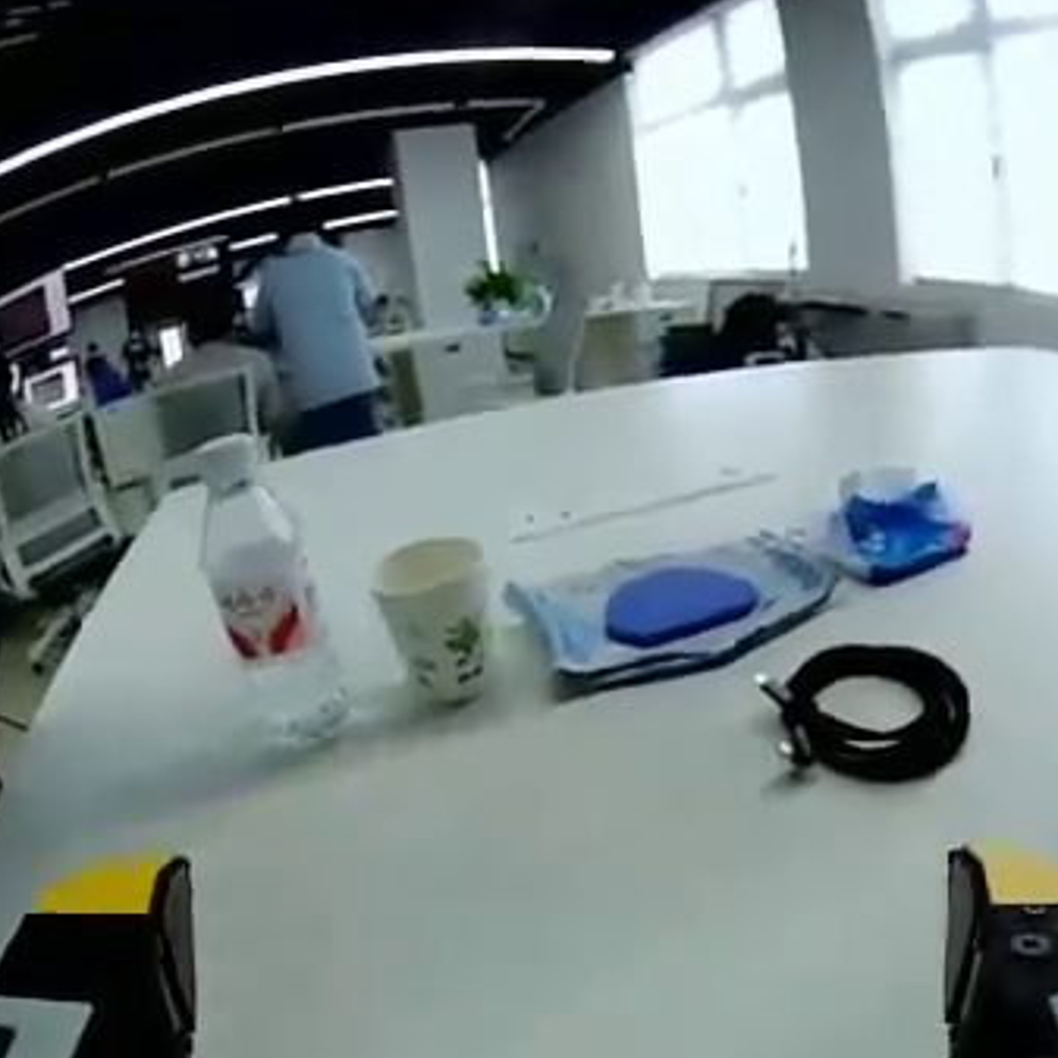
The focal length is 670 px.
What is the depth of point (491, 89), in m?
4.49
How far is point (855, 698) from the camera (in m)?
0.34
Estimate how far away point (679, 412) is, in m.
0.97
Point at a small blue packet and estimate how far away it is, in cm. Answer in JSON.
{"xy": [893, 529], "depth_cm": 49.2}
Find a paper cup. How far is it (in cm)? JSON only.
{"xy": [431, 591], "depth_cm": 34.5}
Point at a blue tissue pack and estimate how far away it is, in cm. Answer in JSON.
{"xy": [682, 610], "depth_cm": 42.9}
